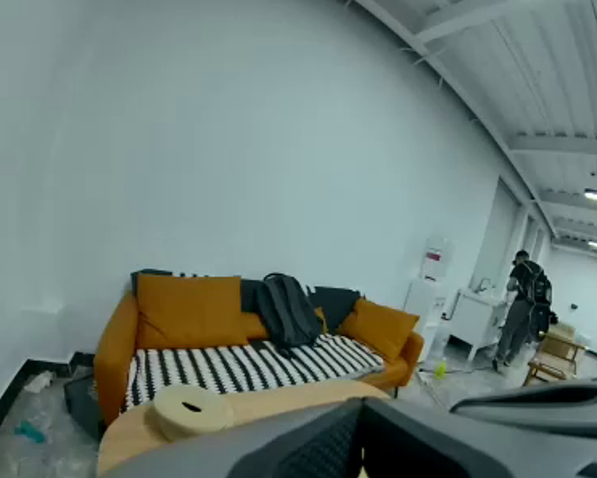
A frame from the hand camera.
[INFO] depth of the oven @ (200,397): not in view
